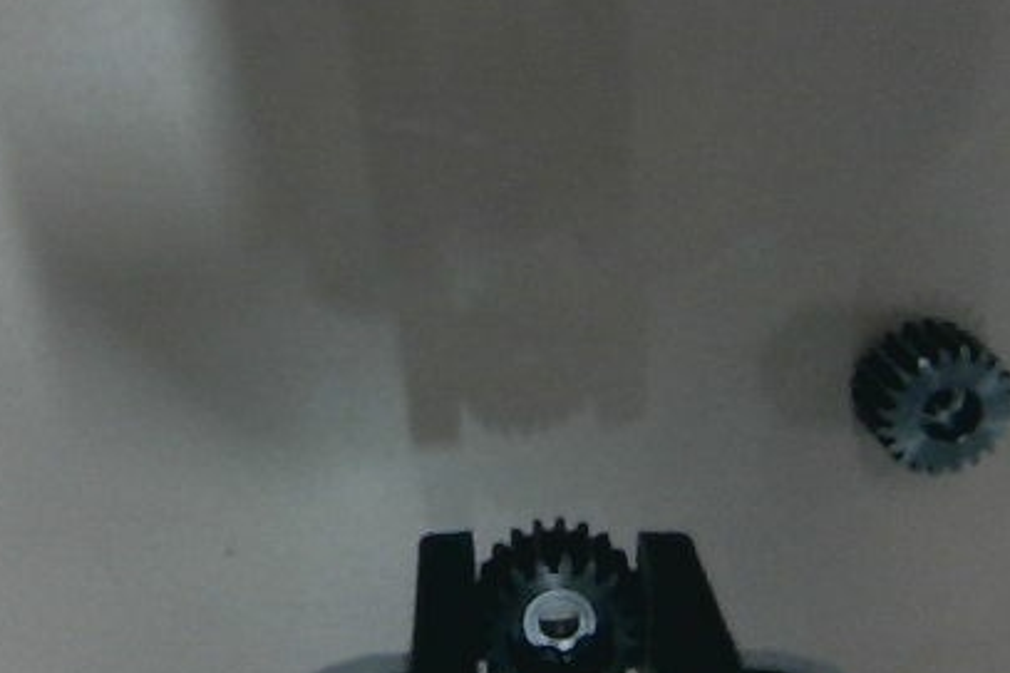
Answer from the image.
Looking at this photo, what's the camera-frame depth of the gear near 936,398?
around 17.8 centimetres
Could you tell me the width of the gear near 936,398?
around 2.1 centimetres
